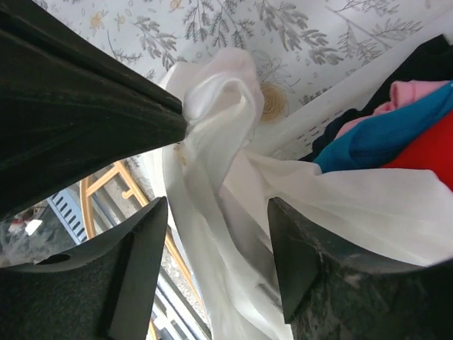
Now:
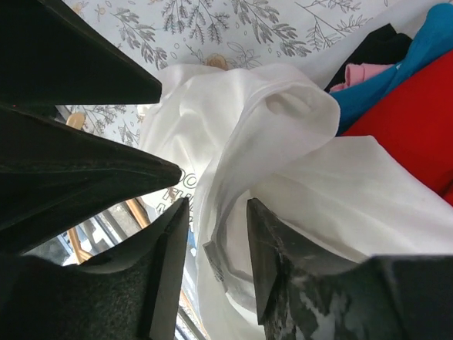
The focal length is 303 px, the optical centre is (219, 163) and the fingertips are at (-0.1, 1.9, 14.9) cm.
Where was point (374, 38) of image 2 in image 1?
[425, 51]
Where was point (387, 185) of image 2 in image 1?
[448, 227]
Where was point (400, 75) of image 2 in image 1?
out of view
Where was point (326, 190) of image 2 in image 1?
[373, 228]
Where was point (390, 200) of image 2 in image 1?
[452, 243]
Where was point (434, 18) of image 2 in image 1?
out of view
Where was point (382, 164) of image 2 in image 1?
[443, 204]
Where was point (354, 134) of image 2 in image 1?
[405, 166]
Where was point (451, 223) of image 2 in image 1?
out of view
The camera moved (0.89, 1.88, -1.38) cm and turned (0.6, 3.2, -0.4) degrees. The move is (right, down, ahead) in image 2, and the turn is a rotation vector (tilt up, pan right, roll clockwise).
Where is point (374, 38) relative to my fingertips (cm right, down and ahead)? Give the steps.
In image 1: (425, 51)
Lens distortion: small
With the camera's turn undone = (425, 51) rotated by (-0.6, -3.2, 0.4) degrees = (401, 60)
Shift in x = 401 - 374 = 27 px
Pixels from centre = 401 - 219 = 182 px
Depth = (focal length * move right - pixels from centre * move ahead) / shift = (303 * 0.89 - 182 * (-1.38)) / 27 = (269.67 - (-251.16)) / 27 = 520.83 / 27 = 19.3 cm
Right of the camera: about 10.1 cm
Down from the camera: about -8.1 cm
From the fingertips = (right, down, depth) - fingertips = (10.1, -8.1, 19.3) - (-0.1, 1.9, 14.9) = (10.2, -10.0, 4.4) cm
Is that point where the fingertips would close? no
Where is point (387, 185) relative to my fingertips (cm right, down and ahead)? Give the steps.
In image 1: (448, 227)
Lens distortion: small
With the camera's turn undone = (448, 227) rotated by (-0.6, -3.2, 0.4) degrees = (422, 229)
Shift in y = 229 - 185 = 44 px
Pixels from centre = 229 - 163 = 66 px
Depth = (focal length * move down - pixels from centre * move ahead) / shift = (303 * 1.88 - 66 * (-1.38)) / 44 = (569.64 - (-91.08)) / 44 = 660.72 / 44 = 15.0 cm
Right of the camera = (x - centre x) * depth / focal length = (387 - 219) * 15.0 / 303 = 8.3 cm
Down from the camera = (y - centre y) * depth / focal length = (185 - 163) * 15.0 / 303 = 1.1 cm
From the fingertips = (right, down, depth) - fingertips = (8.3, 1.1, 15.0) - (-0.1, 1.9, 14.9) = (8.4, -0.8, 0.1) cm
Is that point where the fingertips would close? no
